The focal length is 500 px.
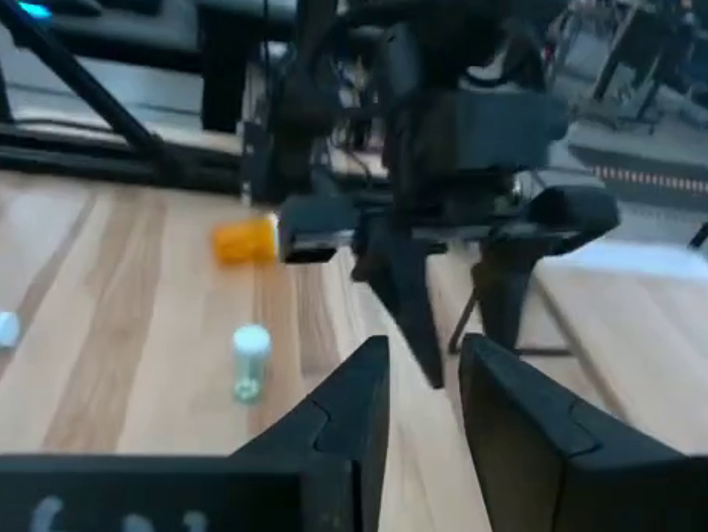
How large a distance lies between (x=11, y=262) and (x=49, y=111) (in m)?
0.312

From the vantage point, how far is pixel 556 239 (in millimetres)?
267

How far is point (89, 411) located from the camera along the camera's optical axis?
14.46 inches

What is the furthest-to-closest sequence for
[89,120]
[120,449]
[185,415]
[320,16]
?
[89,120]
[320,16]
[185,415]
[120,449]

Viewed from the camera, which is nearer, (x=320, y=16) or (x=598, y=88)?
(x=320, y=16)

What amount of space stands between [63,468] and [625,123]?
508.8 cm

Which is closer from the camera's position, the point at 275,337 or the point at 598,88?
the point at 275,337

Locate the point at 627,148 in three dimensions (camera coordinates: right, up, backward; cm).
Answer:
(219.5, 94.4, -388.2)

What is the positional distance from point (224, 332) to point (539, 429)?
0.415 m

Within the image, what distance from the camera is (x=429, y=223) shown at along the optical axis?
0.254 metres

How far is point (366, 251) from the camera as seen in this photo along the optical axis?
0.853 feet

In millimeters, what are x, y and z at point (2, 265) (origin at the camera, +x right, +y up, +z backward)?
(-320, 1, -466)

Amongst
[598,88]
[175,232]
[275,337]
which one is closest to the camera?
[275,337]

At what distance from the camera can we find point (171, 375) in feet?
1.332

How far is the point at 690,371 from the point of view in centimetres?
30.5

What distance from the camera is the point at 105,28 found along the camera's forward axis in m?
0.855

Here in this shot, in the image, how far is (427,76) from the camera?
266 mm

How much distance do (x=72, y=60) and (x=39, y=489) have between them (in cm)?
61.0

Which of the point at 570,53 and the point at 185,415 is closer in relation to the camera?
the point at 185,415

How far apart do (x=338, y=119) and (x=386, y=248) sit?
37.3 cm

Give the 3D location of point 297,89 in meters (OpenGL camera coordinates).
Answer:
(-0.062, 0.194, -0.555)

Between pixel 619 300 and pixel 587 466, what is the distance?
1.119 ft

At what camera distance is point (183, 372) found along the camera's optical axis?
41.0 centimetres
